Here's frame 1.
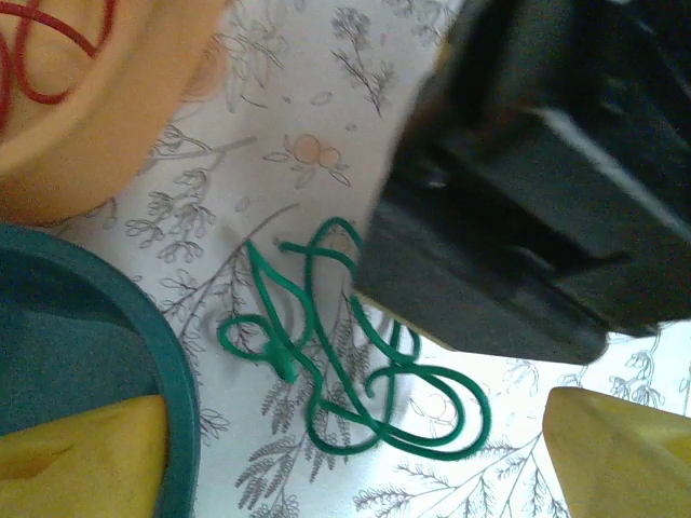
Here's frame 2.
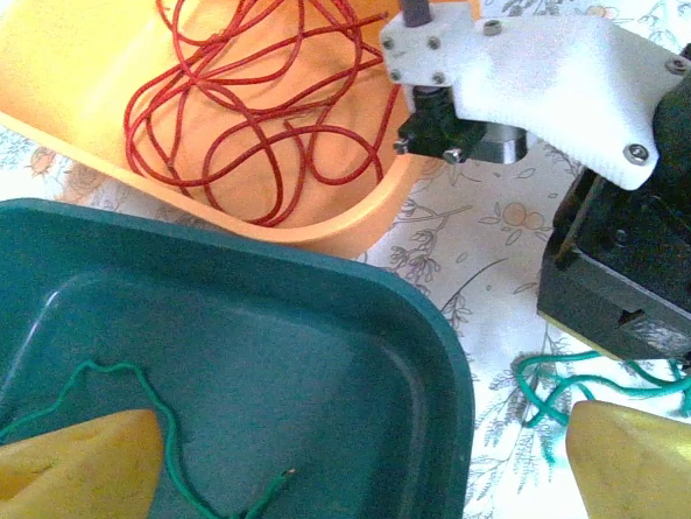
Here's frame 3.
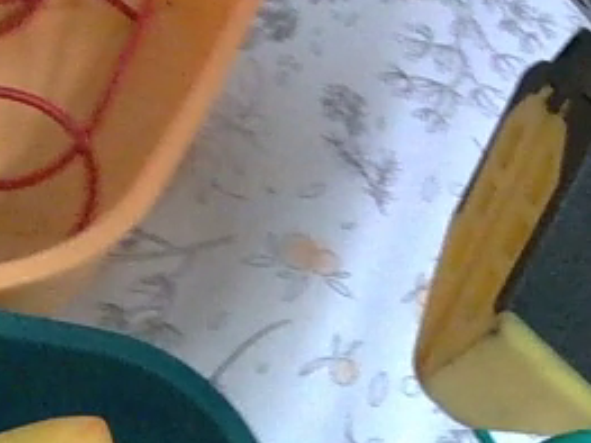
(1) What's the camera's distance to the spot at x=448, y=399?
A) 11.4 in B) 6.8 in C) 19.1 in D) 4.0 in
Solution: B)
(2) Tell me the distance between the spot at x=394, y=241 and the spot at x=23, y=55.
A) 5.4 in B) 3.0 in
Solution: A)
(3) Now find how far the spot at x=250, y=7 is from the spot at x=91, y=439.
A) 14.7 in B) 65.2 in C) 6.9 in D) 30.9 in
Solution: C)
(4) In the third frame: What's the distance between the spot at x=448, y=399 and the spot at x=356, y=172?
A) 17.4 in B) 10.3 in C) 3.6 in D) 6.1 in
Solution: D)
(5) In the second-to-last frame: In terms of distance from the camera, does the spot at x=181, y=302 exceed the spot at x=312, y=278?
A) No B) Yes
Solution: B)
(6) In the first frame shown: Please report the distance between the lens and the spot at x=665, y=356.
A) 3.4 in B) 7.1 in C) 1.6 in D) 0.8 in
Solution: B)
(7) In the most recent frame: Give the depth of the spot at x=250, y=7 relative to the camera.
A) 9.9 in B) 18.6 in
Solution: A)
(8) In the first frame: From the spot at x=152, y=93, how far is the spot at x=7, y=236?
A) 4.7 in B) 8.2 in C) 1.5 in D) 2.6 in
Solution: D)
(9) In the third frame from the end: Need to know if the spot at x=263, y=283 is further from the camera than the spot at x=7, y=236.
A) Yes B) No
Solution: A)
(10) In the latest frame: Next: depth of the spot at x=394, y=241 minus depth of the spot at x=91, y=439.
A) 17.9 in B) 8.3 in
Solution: B)
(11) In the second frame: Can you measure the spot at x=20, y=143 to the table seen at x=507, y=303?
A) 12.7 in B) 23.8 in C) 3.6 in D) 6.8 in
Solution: A)
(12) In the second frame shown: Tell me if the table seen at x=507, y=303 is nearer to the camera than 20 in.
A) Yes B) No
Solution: A)
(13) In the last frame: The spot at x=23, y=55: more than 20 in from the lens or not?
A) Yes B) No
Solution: B)
